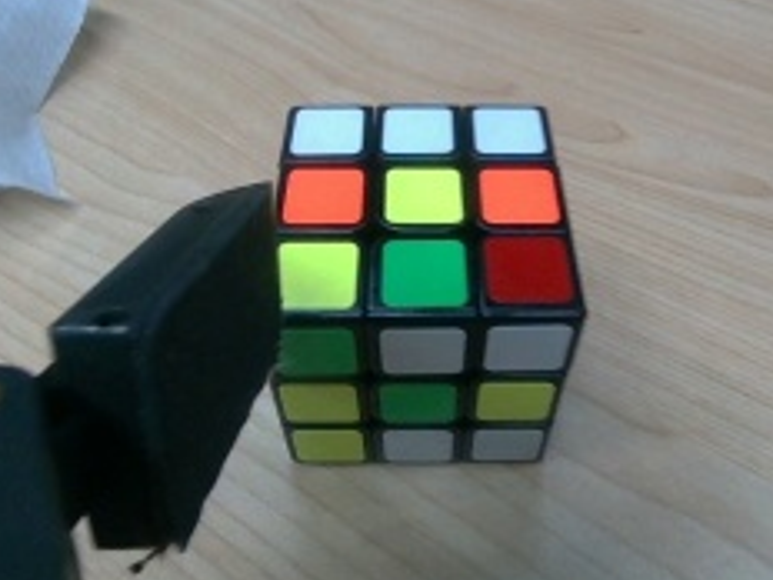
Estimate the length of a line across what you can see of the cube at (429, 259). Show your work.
Real size ≈ 7.6 cm
Endpoints: (429, 105), (429, 461)
Apparent size = 461 - 105 = 356 px
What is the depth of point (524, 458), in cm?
15.8
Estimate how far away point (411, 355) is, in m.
0.127
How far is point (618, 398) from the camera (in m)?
0.172
